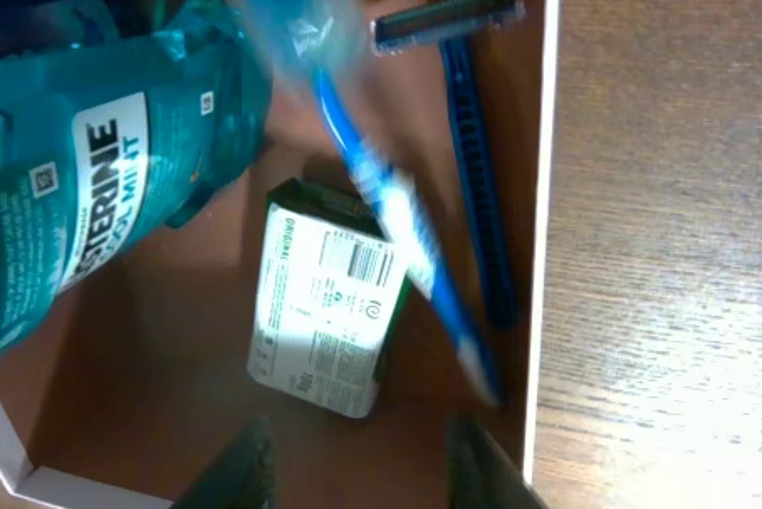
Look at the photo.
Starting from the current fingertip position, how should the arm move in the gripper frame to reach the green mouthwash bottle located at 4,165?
left 61 mm, up 44 mm and forward 22 mm
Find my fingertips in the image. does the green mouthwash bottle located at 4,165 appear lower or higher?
higher
